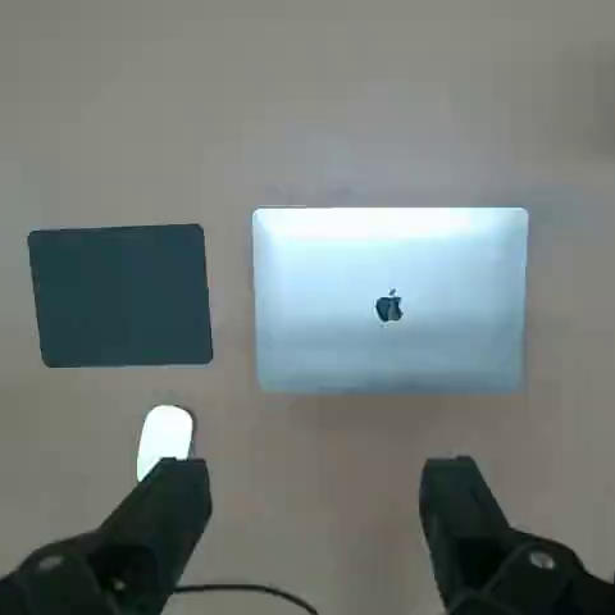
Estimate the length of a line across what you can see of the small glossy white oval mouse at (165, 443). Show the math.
True size ≈ 6.2 cm
Endpoints: (140, 441), (191, 446)
Apparent size = √((191 - 140)² + (446 - 441)²) = 51 px
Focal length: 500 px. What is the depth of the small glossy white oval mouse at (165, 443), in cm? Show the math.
Depth = focal length · true size / apparent size = 500 · 6.2 / 51 = 60.8 cm
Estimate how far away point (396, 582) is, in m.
0.619
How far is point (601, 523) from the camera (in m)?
0.601
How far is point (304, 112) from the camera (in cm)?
54.3
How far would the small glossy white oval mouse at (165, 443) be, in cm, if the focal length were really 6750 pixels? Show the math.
Depth = focal length · true size / apparent size = 6750 · 6.2 / 51 = 820.6 cm
